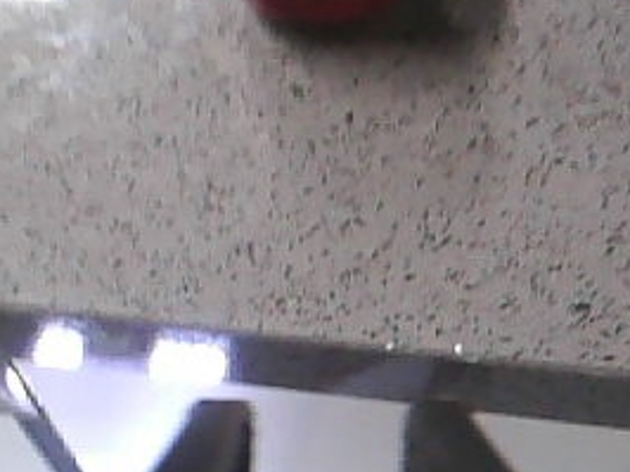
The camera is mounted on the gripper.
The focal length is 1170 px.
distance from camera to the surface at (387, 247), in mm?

Around 332 mm.

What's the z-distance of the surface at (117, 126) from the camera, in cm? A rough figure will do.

Around 36 cm.

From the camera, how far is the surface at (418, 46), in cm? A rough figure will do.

Around 37 cm.

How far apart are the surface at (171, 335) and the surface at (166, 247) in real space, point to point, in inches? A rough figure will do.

Around 1 in.

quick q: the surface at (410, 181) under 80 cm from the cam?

Yes.

